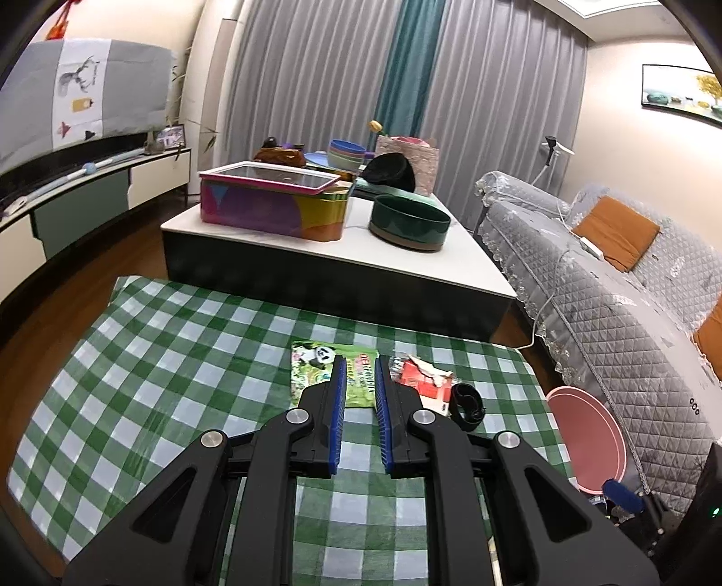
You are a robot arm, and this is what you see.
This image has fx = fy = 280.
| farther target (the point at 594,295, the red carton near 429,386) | the point at 594,295 |
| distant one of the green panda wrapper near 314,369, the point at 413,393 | the green panda wrapper near 314,369 |
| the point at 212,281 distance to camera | 40 centimeters |
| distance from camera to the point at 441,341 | 42 centimeters |
